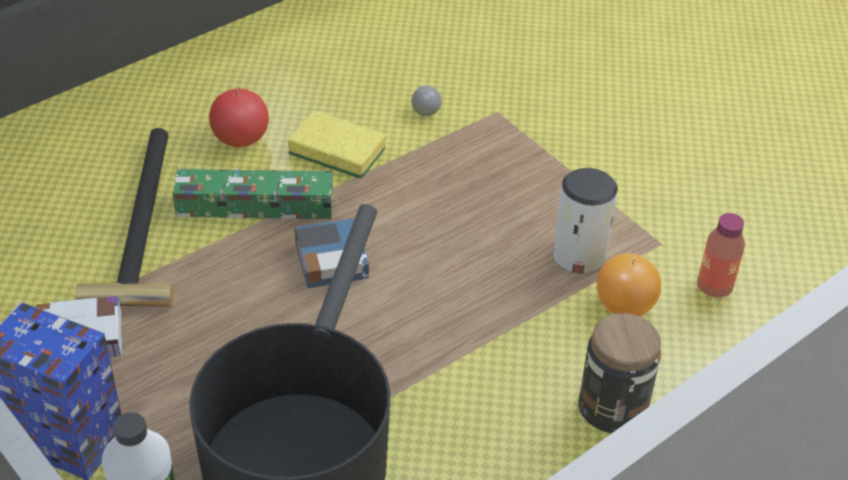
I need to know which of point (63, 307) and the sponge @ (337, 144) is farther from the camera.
The sponge @ (337, 144)
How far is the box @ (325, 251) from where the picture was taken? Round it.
1.6 meters
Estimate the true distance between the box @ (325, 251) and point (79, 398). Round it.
0.4 meters
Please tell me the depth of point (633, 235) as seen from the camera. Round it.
1.7 meters
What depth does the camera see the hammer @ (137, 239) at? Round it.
1.6 meters
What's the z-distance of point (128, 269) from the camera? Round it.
1.5 meters
